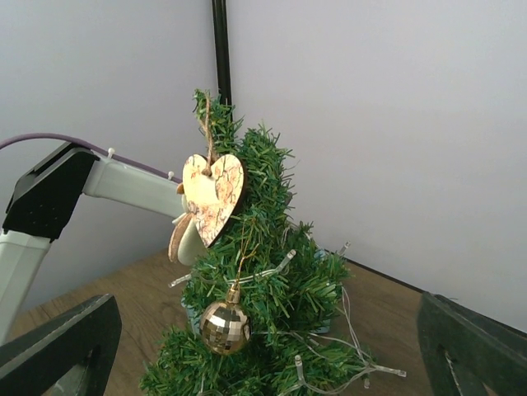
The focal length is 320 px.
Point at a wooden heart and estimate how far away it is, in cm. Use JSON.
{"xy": [212, 195], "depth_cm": 26.4}
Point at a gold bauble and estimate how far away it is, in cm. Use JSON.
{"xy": [224, 325], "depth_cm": 21.9}
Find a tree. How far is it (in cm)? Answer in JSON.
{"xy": [305, 301], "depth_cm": 29.6}
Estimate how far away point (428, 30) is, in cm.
60.3
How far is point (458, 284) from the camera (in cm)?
70.6
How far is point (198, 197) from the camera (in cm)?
27.5
